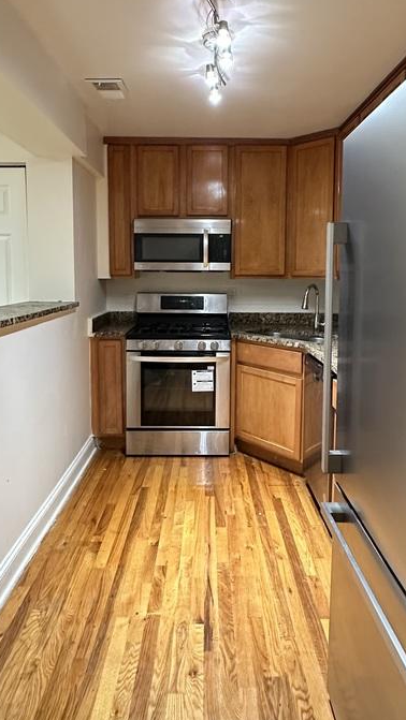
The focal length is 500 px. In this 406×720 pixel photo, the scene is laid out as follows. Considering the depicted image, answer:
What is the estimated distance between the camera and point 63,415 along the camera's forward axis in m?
3.05

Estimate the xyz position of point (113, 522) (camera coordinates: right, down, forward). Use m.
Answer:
(-0.48, 0.85, 2.79)

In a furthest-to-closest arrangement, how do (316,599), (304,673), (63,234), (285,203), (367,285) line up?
(285,203) → (63,234) → (316,599) → (304,673) → (367,285)

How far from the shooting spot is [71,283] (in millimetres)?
3084

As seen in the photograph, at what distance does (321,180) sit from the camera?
340 cm

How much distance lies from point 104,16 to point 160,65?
509mm

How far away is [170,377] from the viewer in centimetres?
356

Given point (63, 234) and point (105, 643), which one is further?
point (63, 234)

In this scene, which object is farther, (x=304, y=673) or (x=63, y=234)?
(x=63, y=234)

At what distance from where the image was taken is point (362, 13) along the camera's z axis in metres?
1.76

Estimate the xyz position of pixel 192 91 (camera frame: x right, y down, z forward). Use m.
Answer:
(-0.06, -1.50, 2.64)

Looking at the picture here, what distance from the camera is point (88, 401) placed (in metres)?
3.62

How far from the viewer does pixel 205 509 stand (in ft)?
9.62

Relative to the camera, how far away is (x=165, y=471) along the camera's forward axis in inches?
136

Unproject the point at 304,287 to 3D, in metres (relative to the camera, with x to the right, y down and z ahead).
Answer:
(0.83, -0.61, 4.03)

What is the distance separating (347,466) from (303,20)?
65.9 inches

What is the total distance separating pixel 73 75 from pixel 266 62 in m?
0.99

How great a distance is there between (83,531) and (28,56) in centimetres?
225

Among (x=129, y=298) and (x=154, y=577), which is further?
(x=129, y=298)

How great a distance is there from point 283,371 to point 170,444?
99 centimetres

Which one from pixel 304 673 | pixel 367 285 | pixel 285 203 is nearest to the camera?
pixel 367 285

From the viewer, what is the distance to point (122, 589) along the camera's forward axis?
87.8 inches

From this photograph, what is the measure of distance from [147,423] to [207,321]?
0.97 meters
